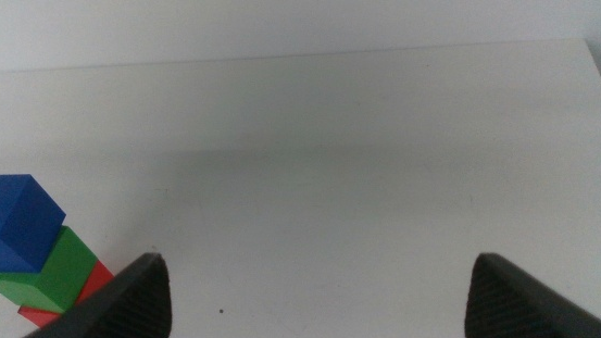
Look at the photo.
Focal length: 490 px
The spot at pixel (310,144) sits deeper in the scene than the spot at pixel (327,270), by 9.7 centimetres.
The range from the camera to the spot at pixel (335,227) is 46.9 centimetres.
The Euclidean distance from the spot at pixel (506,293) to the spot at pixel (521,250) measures 36.5 centimetres.
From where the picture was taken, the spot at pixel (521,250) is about 42.9 centimetres away.
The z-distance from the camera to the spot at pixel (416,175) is 49.5 centimetres.
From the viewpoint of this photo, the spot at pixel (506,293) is 9.9 centimetres away.
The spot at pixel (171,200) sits 51.2 centimetres from the camera.
